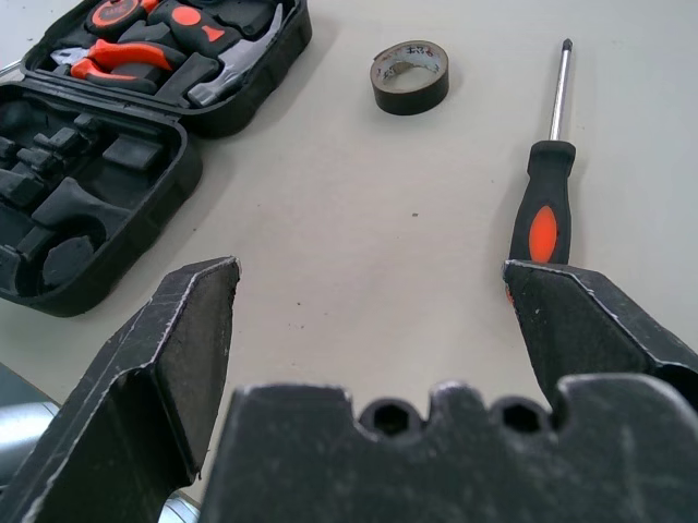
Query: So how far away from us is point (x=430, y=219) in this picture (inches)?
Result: about 8.7 inches
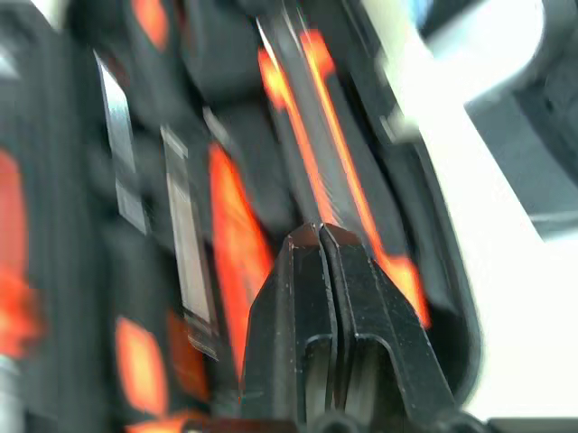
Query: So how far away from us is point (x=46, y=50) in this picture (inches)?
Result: about 7.0 inches
